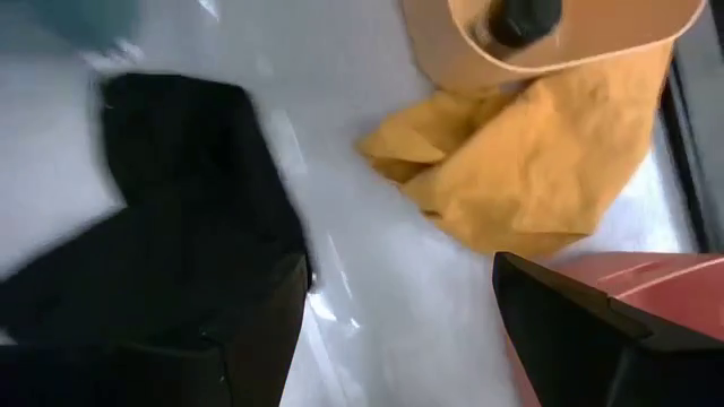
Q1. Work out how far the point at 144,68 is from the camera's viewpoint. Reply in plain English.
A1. The estimated depth of the point at 144,68 from the camera is 29.6cm.

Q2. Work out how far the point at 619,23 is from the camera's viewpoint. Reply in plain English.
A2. The estimated depth of the point at 619,23 from the camera is 28.6cm.

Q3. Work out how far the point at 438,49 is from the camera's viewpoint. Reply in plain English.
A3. The estimated depth of the point at 438,49 from the camera is 27.1cm.

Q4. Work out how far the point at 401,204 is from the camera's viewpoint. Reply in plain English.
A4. The estimated depth of the point at 401,204 from the camera is 33.8cm.

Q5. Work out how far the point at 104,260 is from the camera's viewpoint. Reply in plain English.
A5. The estimated depth of the point at 104,260 from the camera is 28.4cm.

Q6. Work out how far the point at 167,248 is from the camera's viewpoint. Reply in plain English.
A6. The estimated depth of the point at 167,248 from the camera is 28.1cm.

